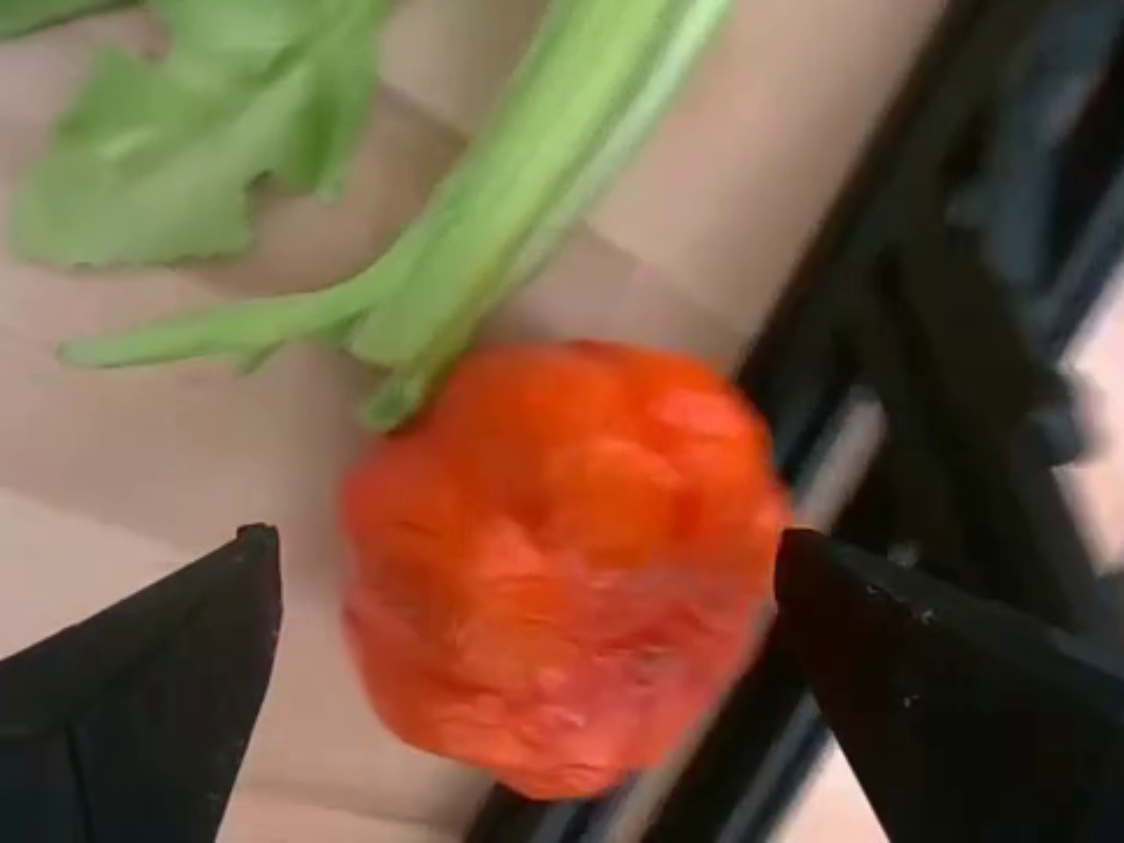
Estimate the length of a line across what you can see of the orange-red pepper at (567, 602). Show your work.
Real size ≈ 8.1 cm
Edge pixels: (556, 343), (576, 797)
Size in the image = √((576 − 556)² + (797 − 343)²) = 454 px
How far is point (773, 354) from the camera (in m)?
0.171
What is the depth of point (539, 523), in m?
0.113
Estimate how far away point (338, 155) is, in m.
0.131
